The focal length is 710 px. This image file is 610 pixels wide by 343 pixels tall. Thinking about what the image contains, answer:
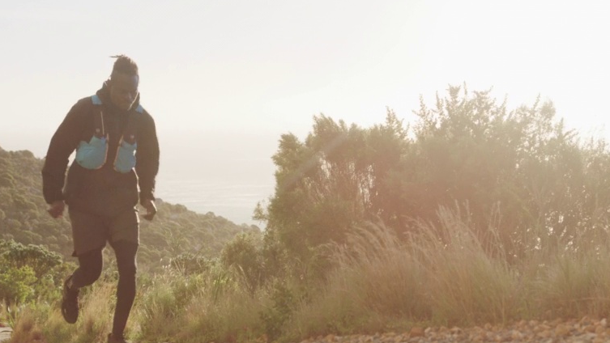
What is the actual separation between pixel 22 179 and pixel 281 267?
3754cm

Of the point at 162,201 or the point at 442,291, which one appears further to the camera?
the point at 162,201

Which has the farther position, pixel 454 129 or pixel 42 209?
pixel 42 209

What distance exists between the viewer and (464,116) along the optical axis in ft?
32.9

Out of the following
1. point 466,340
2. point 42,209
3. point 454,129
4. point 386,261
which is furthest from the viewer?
point 42,209

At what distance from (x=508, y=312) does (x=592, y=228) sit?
3021mm

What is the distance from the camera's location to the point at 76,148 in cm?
591

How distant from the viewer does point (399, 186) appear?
371 inches

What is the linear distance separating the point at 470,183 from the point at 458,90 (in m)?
1.95

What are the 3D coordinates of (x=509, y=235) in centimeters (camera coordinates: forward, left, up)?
(842, -242, -76)

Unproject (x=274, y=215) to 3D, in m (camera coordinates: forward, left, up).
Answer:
(10.19, 0.45, -0.64)

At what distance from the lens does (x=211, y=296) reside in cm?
870

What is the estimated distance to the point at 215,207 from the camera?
43.8 meters

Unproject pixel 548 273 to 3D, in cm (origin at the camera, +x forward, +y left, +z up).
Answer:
(596, -204, -86)

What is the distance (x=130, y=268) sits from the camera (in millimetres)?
6074

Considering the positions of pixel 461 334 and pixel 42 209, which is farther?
pixel 42 209

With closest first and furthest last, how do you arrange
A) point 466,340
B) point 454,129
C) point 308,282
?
point 466,340, point 308,282, point 454,129

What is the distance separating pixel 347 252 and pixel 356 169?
6.53 feet

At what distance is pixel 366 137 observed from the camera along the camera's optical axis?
1044 cm

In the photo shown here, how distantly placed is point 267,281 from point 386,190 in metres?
2.07

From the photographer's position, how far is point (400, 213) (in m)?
9.52

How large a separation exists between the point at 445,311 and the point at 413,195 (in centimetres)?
345

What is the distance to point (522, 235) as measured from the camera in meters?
8.35
